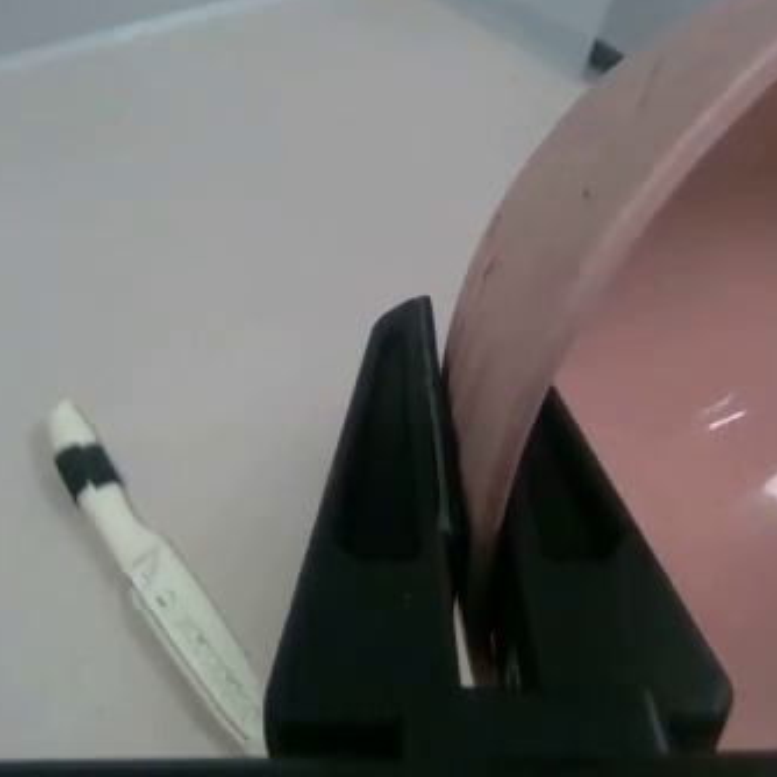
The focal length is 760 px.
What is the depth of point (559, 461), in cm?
8.6
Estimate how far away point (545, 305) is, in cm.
7.4
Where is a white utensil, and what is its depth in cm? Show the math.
Position in the image: (152, 592)
Endpoints: (131, 598), (183, 563)
Apparent size = sqrt((183 - 131)**2 + (598 - 563)**2) = 63 px
True size ~ 2.6 cm
Distance = focal length * true size / apparent size = 760 * 2.6 / 63 = 31.4 cm
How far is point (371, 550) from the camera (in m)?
0.077
